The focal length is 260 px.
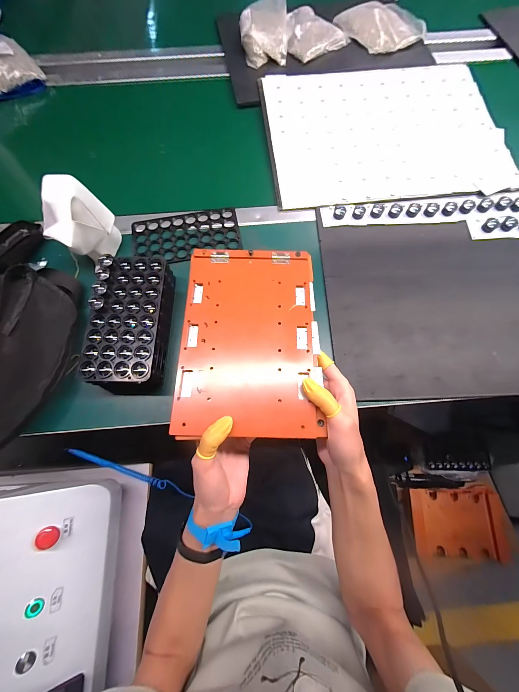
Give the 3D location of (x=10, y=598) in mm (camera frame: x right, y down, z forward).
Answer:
(-347, 352, 367)

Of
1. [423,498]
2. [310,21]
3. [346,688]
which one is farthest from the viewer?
[423,498]

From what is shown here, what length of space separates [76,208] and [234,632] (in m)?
0.631

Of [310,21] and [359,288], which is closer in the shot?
[359,288]

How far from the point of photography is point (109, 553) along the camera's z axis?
463 mm

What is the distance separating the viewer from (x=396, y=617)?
0.320 metres

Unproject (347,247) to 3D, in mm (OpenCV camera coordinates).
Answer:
(159, -178, 475)

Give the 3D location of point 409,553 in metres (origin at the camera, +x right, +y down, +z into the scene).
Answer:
(0.424, 0.584, 0.740)

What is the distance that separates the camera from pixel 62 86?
24.48 inches

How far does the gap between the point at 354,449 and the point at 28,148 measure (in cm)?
104.0

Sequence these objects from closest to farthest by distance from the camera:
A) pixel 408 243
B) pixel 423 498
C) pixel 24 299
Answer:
pixel 24 299
pixel 408 243
pixel 423 498

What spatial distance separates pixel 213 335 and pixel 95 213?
0.292 meters

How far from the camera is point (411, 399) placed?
15.43 inches

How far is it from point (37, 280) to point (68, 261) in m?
0.070

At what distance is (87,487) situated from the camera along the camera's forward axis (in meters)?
0.454

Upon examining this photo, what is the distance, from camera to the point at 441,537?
29.11 inches

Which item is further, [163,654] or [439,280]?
[439,280]

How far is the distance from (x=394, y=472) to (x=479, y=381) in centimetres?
56.8

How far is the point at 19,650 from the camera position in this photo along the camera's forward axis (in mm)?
358

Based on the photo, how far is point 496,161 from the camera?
0.524 meters

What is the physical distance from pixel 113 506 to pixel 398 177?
82.5 centimetres

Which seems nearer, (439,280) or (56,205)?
(56,205)

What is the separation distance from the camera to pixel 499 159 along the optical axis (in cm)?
52.6
